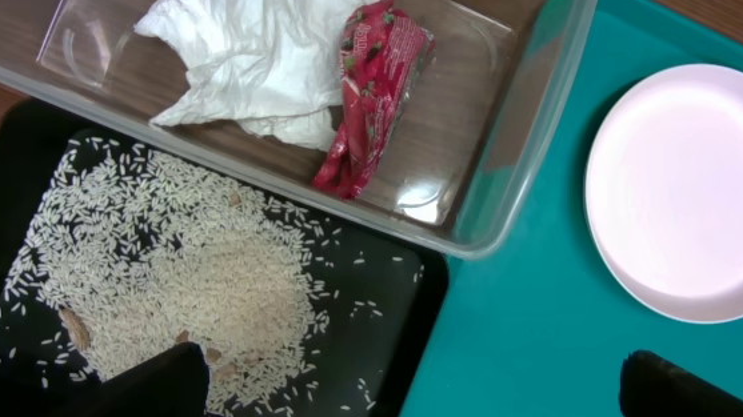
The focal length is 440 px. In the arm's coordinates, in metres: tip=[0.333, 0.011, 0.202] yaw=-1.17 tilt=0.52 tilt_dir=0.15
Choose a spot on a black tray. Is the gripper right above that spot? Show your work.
Black tray: at (371, 345)
Where the gripper would land: (374, 275)
Error right in the picture ≈ -0.001 m
Error up in the picture ≈ -0.048 m
Picture right, in the arm's axes = (cos(yaw), sin(yaw)) = (cos(-1.17), sin(-1.17)) = (0.390, -0.921)
Picture up, in the arm's axes = (-sin(yaw), cos(yaw)) = (0.921, 0.390)
Move = error right × picture right + error up × picture up = -0.001 × (0.390, -0.921) + (-0.048) × (0.921, 0.390) = (-0.045, -0.018) m
Goal = tip + move = (0.333, 0.011) + (-0.045, -0.018) = (0.288, -0.007) m
Length of the move = √((-0.045)² + (-0.018)²) = 0.048 m
Lined up (within 0.02 m)? 0.048 ≥ 0.02, so no
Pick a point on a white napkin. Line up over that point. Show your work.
White napkin: at (250, 25)
Where the gripper would land: (374, 275)
Error right in the picture ≈ -0.077 m
Error up in the picture ≈ 0.153 m
Picture right, in the arm's axes = (cos(yaw), sin(yaw)) = (cos(-1.17), sin(-1.17)) = (0.390, -0.921)
Picture up, in the arm's axes = (-sin(yaw), cos(yaw)) = (0.921, 0.390)
Move = error right × picture right + error up × picture up = -0.077 × (0.390, -0.921) + 0.153 × (0.921, 0.390) = (0.111, 0.131) m
Goal = tip + move = (0.333, 0.011) + (0.111, 0.131) = (0.444, 0.142) m
Length of the move = √(0.111² + 0.131²) = 0.172 m
Lined up to begin with (within 0.02 m)? 0.172 ≥ 0.02, so no
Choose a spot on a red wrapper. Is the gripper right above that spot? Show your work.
Red wrapper: at (386, 45)
Where the gripper would land: (374, 275)
Error right in the picture ≈ 0.004 m
Error up in the picture ≈ 0.143 m
Picture right, in the arm's axes = (cos(yaw), sin(yaw)) = (cos(-1.17), sin(-1.17)) = (0.390, -0.921)
Picture up, in the arm's axes = (-sin(yaw), cos(yaw)) = (0.921, 0.390)
Move = error right × picture right + error up × picture up = 0.004 × (0.390, -0.921) + 0.143 × (0.921, 0.390) = (0.133, 0.052) m
Goal = tip + move = (0.333, 0.011) + (0.133, 0.052) = (0.466, 0.063) m
Length of the move = √(0.133² + 0.052²) = 0.143 m
Lined up (within 0.02 m)? 0.143 ≥ 0.02, so no
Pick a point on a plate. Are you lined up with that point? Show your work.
Plate: at (703, 191)
Where the gripper would land: (374, 275)
Error right in the picture ≈ 0.248 m
Error up in the picture ≈ 0.063 m
Picture right, in the arm's axes = (cos(yaw), sin(yaw)) = (cos(-1.17), sin(-1.17)) = (0.390, -0.921)
Picture up, in the arm's axes = (-sin(yaw), cos(yaw)) = (0.921, 0.390)
Move = error right × picture right + error up × picture up = 0.248 × (0.390, -0.921) + 0.063 × (0.921, 0.390) = (0.155, -0.204) m
Goal = tip + move = (0.333, 0.011) + (0.155, -0.204) = (0.488, -0.193) m
Length of the move = √(0.155² + (-0.204)²) = 0.256 m
Lined up (within 0.02 m)? 0.256 ≥ 0.02, so no
